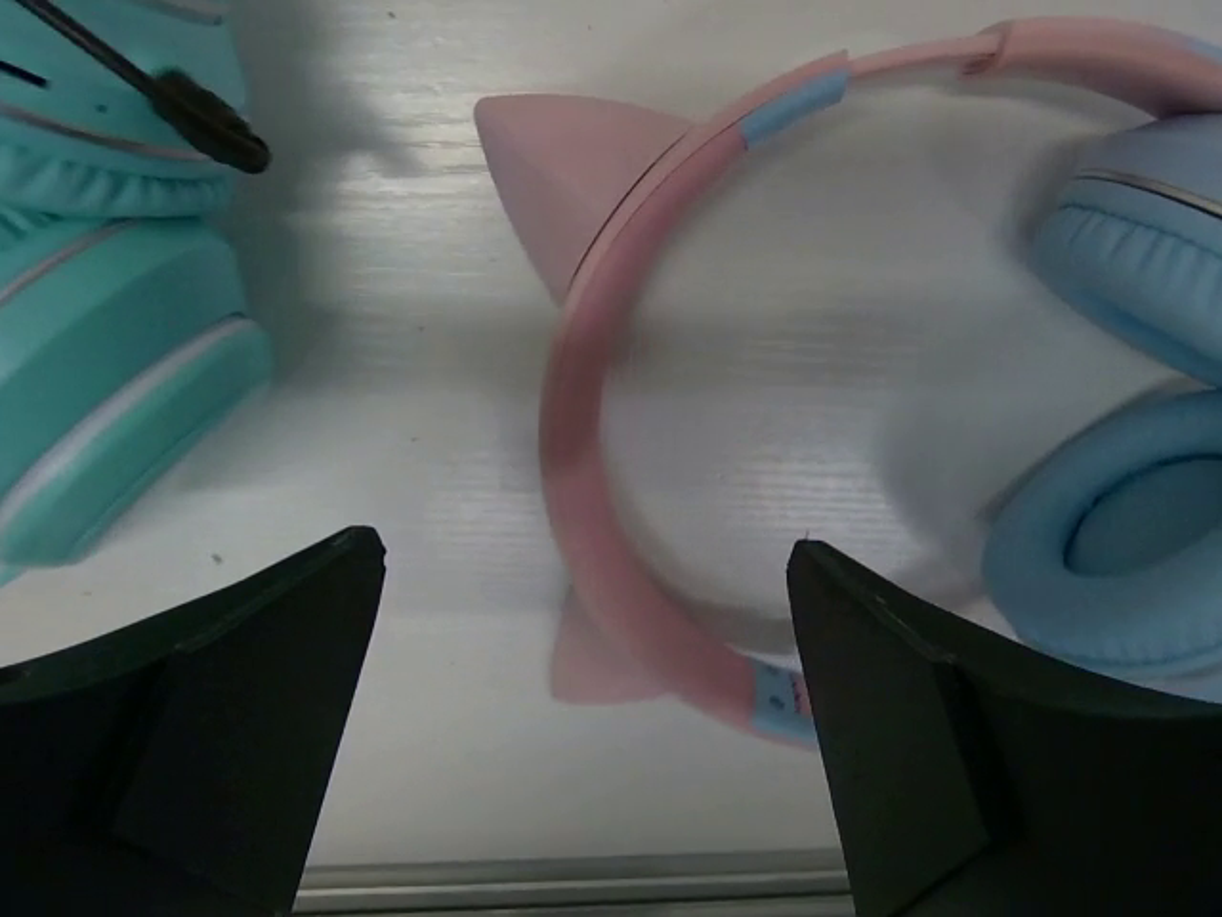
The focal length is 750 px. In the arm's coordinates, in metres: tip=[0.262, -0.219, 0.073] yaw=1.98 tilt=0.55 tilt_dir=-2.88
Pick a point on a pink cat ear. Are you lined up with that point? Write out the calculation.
Pink cat ear: at (566, 153)
Where the gripper would land: (572, 469)
Error right in the picture ≈ -0.001 m
Error up in the picture ≈ 0.077 m
Picture right, in the arm's axes = (cos(yaw), sin(yaw)) = (cos(1.98), sin(1.98)) = (-0.398, 0.917)
Picture up, in the arm's axes = (-sin(yaw), cos(yaw)) = (-0.917, -0.398)
Move = error right × picture right + error up × picture up = -0.001 × (-0.398, 0.917) + 0.077 × (-0.917, -0.398) = (-0.070, -0.032) m
Goal = tip + move = (0.262, -0.219) + (-0.070, -0.032) = (0.192, -0.251) m
Length of the move = √((-0.070)² + (-0.032)²) = 0.077 m
Lined up (within 0.02 m)? 0.077 ≥ 0.02, so no
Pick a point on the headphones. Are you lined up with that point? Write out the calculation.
Headphones: at (1104, 549)
Where the gripper would land: (572, 469)
Error right in the picture ≈ 0.132 m
Error up in the picture ≈ -0.015 m
Picture right, in the arm's axes = (cos(yaw), sin(yaw)) = (cos(1.98), sin(1.98)) = (-0.398, 0.917)
Picture up, in the arm's axes = (-sin(yaw), cos(yaw)) = (-0.917, -0.398)
Move = error right × picture right + error up × picture up = 0.132 × (-0.398, 0.917) + (-0.015) × (-0.917, -0.398) = (-0.039, 0.127) m
Goal = tip + move = (0.262, -0.219) + (-0.039, 0.127) = (0.223, -0.092) m
Length of the move = √((-0.039)² + 0.127²) = 0.133 m
Lined up (within 0.02 m)? 0.133 ≥ 0.02, so no
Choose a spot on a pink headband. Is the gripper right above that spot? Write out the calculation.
Pink headband: at (596, 176)
Where the gripper would land: (572, 469)
Error right in the picture ≈ 0.007 m
Error up in the picture ≈ 0.071 m
Picture right, in the arm's axes = (cos(yaw), sin(yaw)) = (cos(1.98), sin(1.98)) = (-0.398, 0.917)
Picture up, in the arm's axes = (-sin(yaw), cos(yaw)) = (-0.917, -0.398)
Move = error right × picture right + error up × picture up = 0.007 × (-0.398, 0.917) + 0.071 × (-0.917, -0.398) = (-0.068, -0.022) m
Goal = tip + move = (0.262, -0.219) + (-0.068, -0.022) = (0.194, -0.241) m
Length of the move = √((-0.068)² + (-0.022)²) = 0.071 m
Lined up (within 0.02 m)? 0.071 ≥ 0.02, so no
